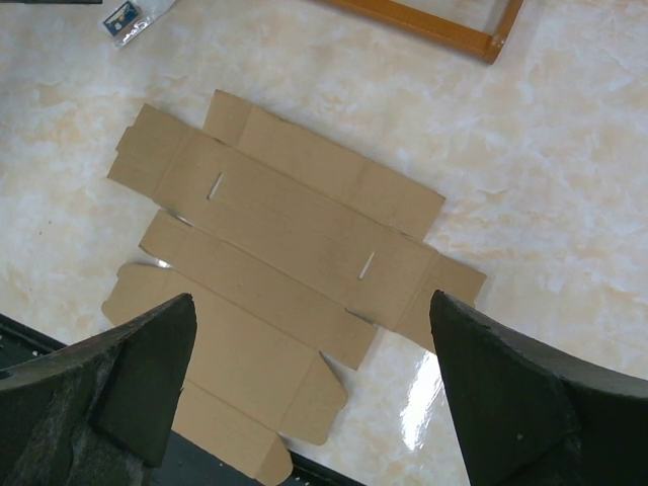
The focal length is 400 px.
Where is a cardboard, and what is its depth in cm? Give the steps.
Location: (345, 176)
Edges: (208, 110), (434, 219)
Apparent span = √((434 - 208)² + (219 - 110)²) = 251 px
Physical span ≈ 26.0 cm
Depth = focal length · physical span / apparent span = 400 · 26.0 / 251 = 41.4 cm
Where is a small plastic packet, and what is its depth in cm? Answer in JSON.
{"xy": [134, 15], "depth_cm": 43.0}
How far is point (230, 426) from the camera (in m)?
0.39
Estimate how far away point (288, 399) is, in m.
0.39
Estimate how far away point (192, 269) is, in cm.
40.7
